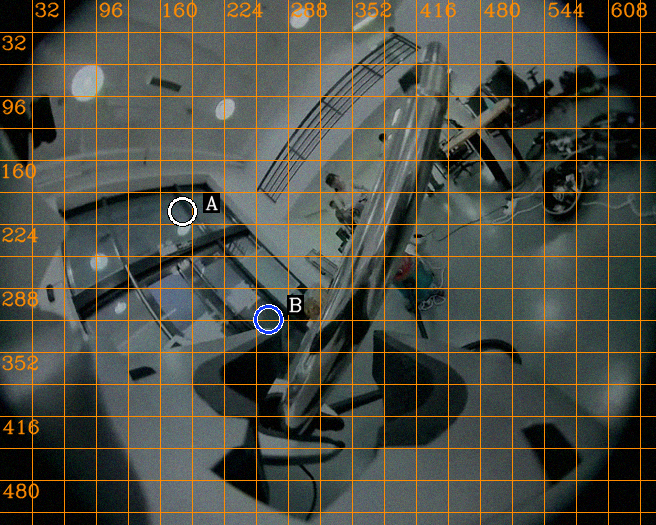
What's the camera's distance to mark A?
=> approx. 269 cm
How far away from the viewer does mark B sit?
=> approx. 261 cm
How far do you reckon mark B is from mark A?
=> approx. 301 cm
